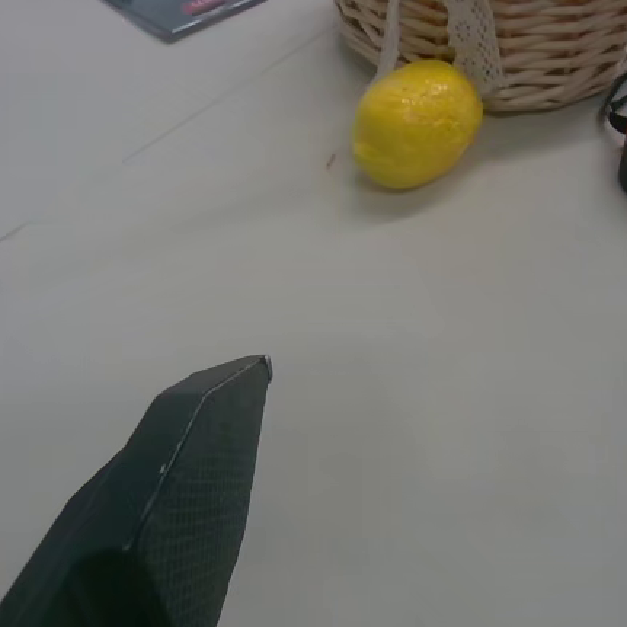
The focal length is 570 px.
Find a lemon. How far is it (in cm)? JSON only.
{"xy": [416, 121], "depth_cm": 25.6}
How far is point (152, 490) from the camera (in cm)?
6.0
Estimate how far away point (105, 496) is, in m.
0.060
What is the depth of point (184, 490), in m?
0.066
